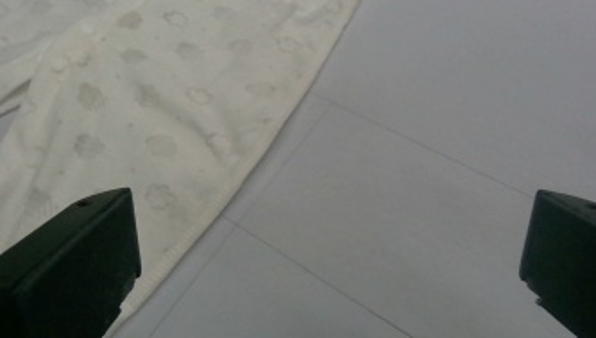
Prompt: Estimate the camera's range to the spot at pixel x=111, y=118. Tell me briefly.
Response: Estimated at 22.5 centimeters.

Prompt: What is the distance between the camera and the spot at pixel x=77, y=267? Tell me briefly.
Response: Estimated at 6.8 centimeters.

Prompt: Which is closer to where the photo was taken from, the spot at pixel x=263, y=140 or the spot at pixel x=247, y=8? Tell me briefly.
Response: The spot at pixel x=263, y=140, it seems.

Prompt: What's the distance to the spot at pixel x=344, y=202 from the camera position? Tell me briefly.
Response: It's about 19.8 centimeters away.

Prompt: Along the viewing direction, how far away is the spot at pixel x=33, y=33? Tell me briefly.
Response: The depth is 26.7 centimeters.

